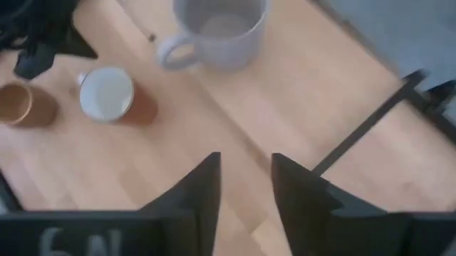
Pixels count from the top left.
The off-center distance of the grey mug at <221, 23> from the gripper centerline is 2.0 centimeters left.
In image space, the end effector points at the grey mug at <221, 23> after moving up.
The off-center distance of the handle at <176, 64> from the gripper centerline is 7.0 centimeters left.
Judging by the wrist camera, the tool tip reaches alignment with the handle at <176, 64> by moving up.
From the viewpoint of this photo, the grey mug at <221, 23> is 31.4 centimeters away.
